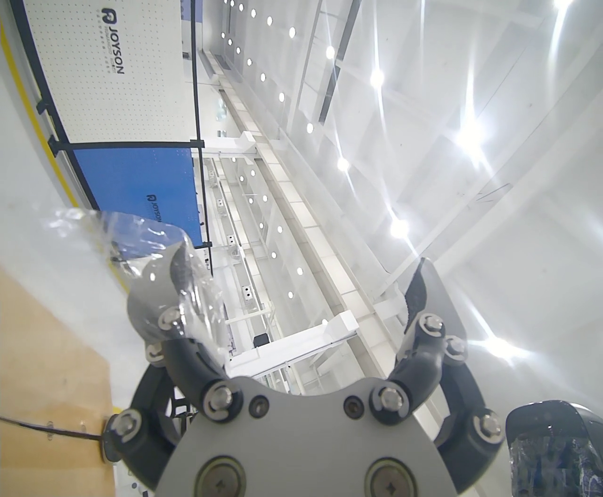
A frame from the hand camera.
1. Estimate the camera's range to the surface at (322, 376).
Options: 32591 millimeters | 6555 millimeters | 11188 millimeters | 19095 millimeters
6555 millimeters
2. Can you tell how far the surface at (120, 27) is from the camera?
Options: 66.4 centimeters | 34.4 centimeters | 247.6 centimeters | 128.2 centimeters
128.2 centimeters
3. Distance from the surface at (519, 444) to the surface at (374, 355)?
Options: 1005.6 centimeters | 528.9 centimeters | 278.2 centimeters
528.9 centimeters
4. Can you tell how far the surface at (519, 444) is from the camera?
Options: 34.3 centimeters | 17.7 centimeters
34.3 centimeters
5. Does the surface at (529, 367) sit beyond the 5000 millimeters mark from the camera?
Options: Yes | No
No
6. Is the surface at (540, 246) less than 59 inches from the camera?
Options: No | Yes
No
